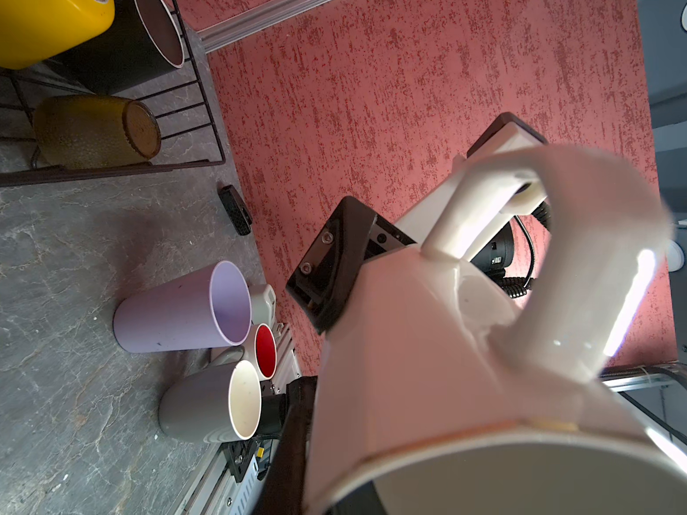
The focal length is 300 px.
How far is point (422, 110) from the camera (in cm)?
72.1
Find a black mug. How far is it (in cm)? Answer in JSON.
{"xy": [139, 50], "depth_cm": 29.8}
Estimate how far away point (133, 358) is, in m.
0.340
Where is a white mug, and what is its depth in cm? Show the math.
Location: (209, 409)
Opposite edges: (159, 409), (260, 398)
Apparent size = √((260 - 159)² + (409 - 398)²) = 102 px
True size ≈ 12.0 cm
Distance from the camera = focal length · true size / apparent size = 300 · 12.0 / 102 = 35.3 cm
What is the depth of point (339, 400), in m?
0.070
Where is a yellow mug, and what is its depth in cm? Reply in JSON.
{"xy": [15, 25], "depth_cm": 21.6}
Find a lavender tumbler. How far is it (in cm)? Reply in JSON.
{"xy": [192, 313], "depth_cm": 29.2}
